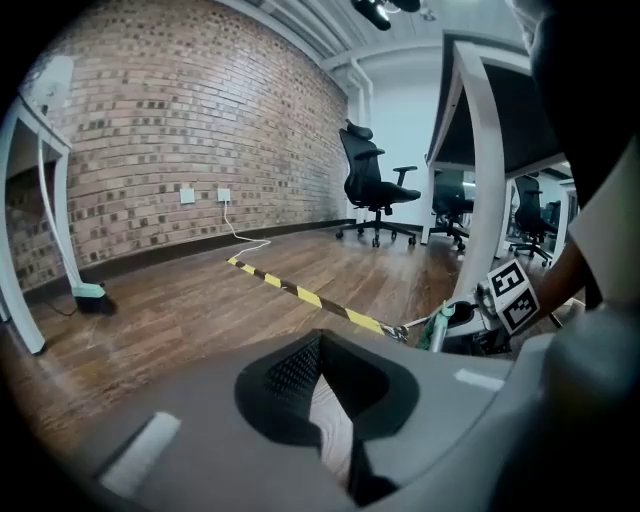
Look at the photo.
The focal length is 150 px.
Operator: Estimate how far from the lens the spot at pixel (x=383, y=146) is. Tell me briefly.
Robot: Depth: 6.1 feet.
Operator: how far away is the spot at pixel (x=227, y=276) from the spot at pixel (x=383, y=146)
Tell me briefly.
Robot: Roughly 8.3 feet.
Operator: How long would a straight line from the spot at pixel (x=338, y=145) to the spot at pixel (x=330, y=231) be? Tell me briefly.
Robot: Approximately 4.7 feet.
